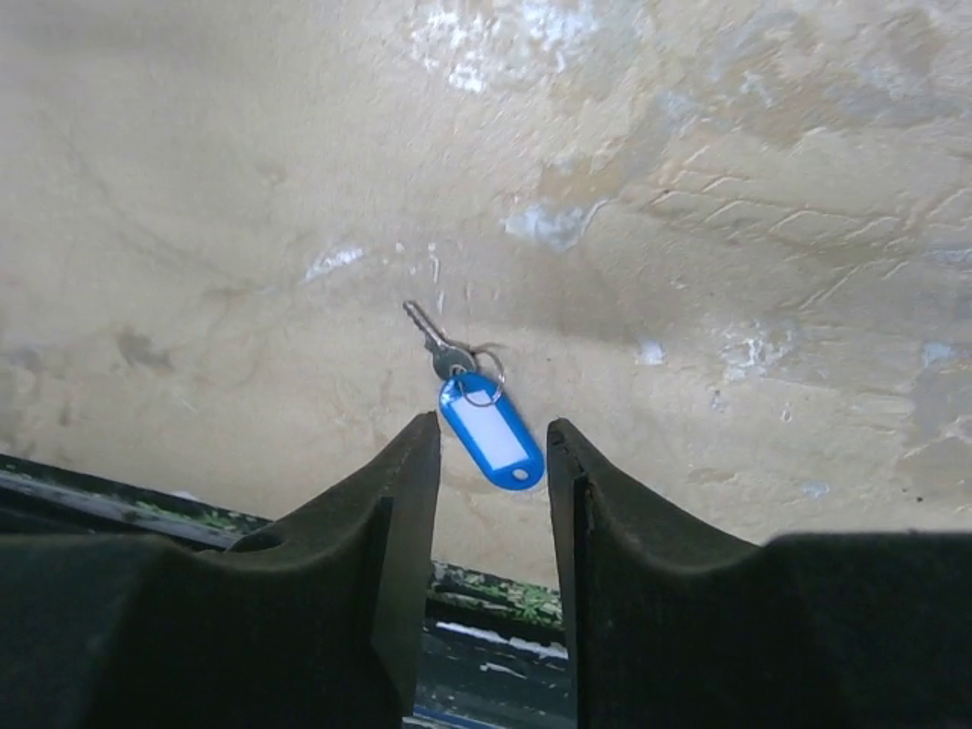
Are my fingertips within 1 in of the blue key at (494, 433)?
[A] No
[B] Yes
[A] No
